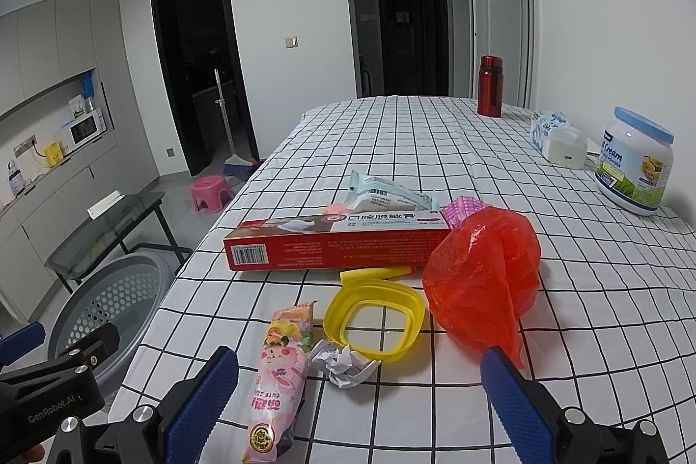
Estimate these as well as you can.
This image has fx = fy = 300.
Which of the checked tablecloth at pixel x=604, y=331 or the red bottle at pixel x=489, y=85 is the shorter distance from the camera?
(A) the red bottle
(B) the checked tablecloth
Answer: (B)
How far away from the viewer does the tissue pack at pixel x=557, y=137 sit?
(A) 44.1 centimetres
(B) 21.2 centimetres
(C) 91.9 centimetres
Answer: (A)
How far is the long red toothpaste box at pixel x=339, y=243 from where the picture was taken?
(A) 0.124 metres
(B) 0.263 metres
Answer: (B)
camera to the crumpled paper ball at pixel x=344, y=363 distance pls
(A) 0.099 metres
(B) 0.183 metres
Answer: (B)
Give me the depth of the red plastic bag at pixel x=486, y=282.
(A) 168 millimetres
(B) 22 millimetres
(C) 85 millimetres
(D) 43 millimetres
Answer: (A)
